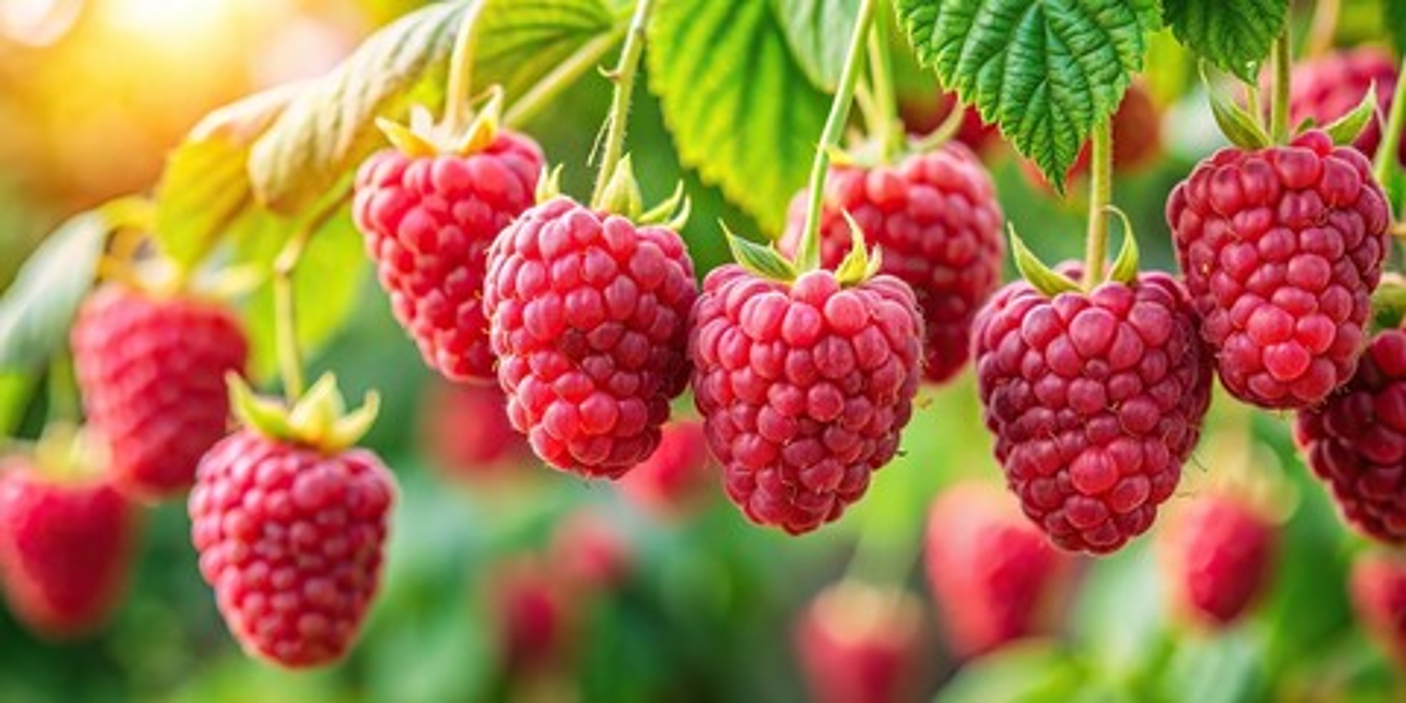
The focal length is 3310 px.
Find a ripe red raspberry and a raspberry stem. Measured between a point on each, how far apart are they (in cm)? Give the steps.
Ripe red raspberry: at (590, 332), depth ≈ 28.1 cm
Raspberry stem: at (1099, 203), depth ≈ 28.6 cm
Offset in the image plane ≈ 4.5 cm
Depth offset = 28.6 - 28.1 = 0.5 cm
Straight-line distance = √(offset in the image plane² + depth offset²) = √(4.5² + 0.5²) = 4.5 cm
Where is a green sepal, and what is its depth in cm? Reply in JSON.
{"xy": [306, 414], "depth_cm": 36.3}
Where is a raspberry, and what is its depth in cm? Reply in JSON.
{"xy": [1094, 402], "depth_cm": 28.3}
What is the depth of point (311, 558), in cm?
34.9
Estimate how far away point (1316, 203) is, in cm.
27.6
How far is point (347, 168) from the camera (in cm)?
32.9
